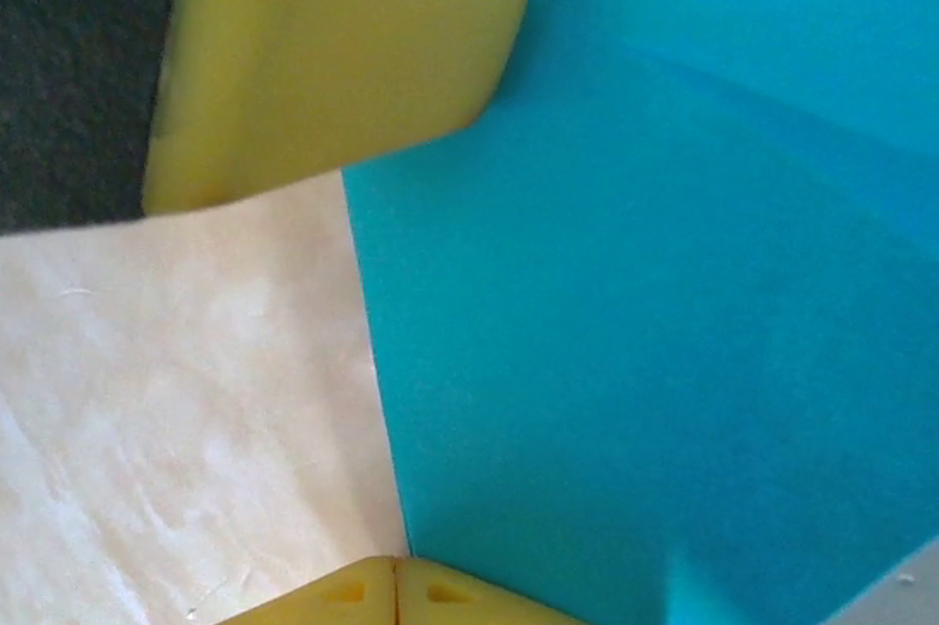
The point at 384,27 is 2.9 centimeters above the table.
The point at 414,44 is 2.4 centimeters above the table.
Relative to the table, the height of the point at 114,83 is 4.6 centimeters.
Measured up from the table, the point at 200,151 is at 4.1 centimeters.
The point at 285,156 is 3.5 centimeters above the table.
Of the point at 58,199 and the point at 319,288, the point at 319,288 is lower.
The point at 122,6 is 4.6 centimeters above the table.
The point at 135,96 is 4.5 centimeters above the table.
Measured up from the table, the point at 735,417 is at 0.0 centimeters.
